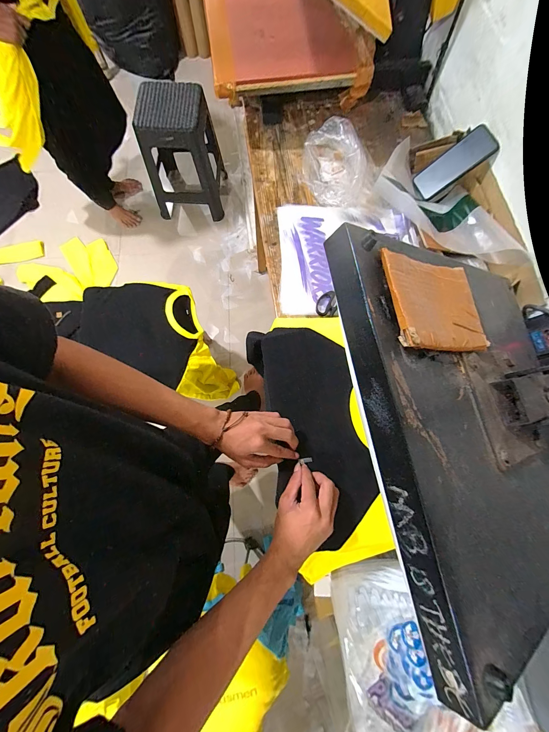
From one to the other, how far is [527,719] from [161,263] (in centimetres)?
187.9

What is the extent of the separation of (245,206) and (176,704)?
176.3cm

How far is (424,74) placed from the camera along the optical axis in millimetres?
756

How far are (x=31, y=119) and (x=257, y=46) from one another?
3.043ft

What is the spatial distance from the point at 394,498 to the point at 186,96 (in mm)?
1598

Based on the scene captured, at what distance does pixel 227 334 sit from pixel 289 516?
3.686 feet

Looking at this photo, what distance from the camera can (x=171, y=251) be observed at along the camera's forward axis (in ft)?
5.065

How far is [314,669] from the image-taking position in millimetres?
1091

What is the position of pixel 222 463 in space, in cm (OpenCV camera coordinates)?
(-22.2, 41.9, 121.5)

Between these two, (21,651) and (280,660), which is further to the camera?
(280,660)

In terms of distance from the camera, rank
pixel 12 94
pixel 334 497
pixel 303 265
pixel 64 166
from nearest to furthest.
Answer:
pixel 334 497 → pixel 303 265 → pixel 12 94 → pixel 64 166

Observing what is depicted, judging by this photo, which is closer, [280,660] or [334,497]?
[334,497]

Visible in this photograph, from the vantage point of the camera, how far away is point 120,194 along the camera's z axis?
157.4 cm

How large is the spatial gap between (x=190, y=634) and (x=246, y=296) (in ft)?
4.380

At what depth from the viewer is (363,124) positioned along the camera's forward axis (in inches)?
31.56

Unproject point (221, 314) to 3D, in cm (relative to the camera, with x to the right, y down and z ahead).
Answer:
(-27.4, -26.5, 145.9)

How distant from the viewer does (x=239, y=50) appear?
82.9 cm

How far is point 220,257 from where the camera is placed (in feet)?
5.000

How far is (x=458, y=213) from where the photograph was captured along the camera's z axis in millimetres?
700

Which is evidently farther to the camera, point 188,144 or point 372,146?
point 188,144

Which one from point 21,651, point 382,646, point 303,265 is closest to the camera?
point 21,651

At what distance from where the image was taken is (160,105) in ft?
3.803

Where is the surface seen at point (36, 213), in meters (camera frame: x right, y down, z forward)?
(-1.333, -0.853, 1.587)
